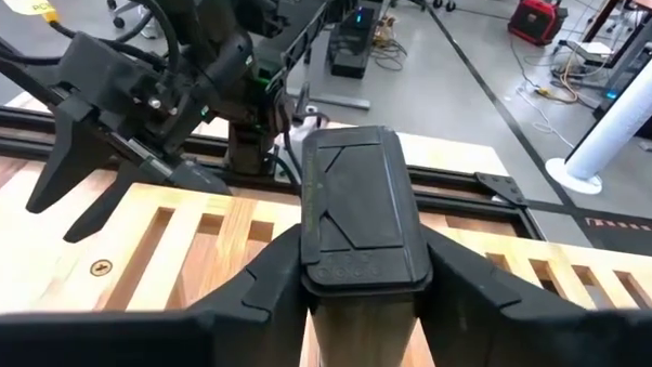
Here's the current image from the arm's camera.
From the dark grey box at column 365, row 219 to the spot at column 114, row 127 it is 0.203 m.
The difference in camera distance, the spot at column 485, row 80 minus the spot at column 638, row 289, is 2.618 m.
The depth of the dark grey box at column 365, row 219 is 0.088 m.
